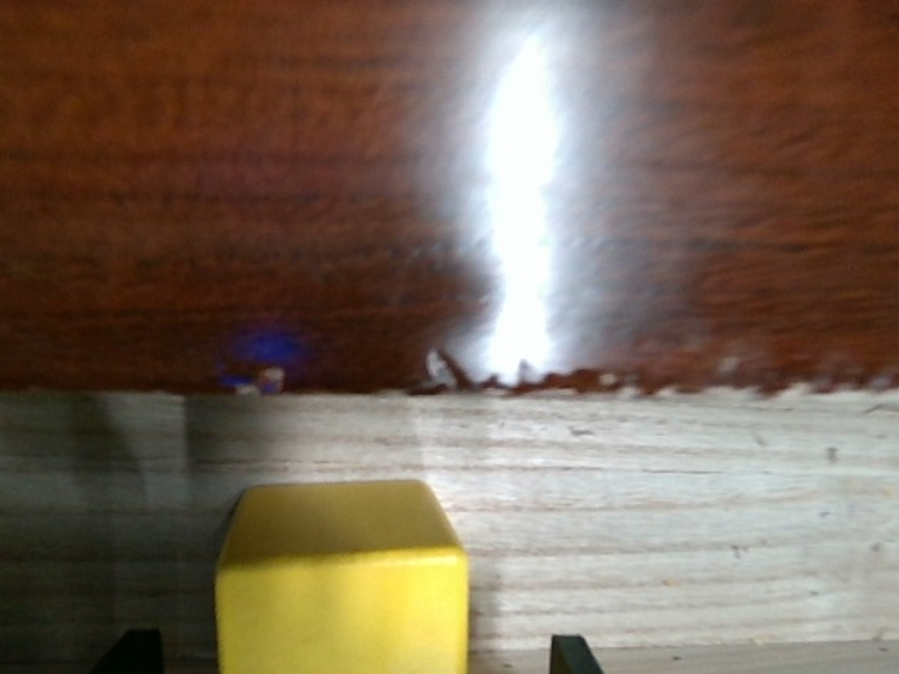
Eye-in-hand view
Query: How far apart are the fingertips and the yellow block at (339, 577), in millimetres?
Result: The yellow block at (339, 577) is 46 mm away.
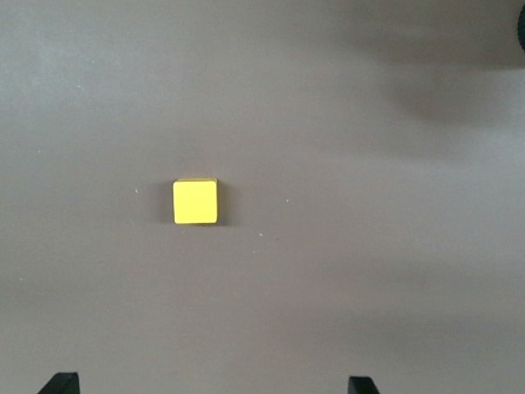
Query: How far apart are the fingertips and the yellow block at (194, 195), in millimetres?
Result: The yellow block at (194, 195) is 384 mm away.
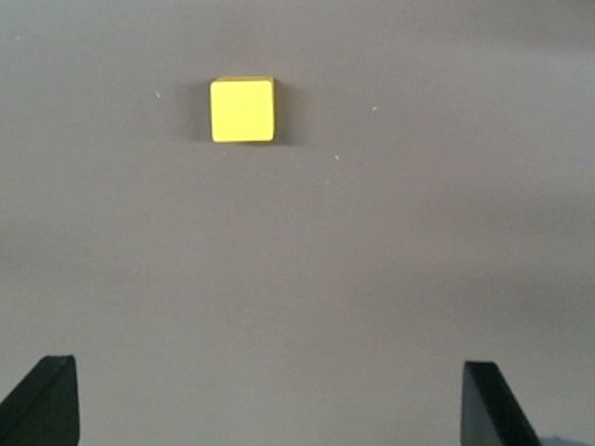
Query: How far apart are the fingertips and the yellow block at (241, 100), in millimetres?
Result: The yellow block at (241, 100) is 384 mm away.
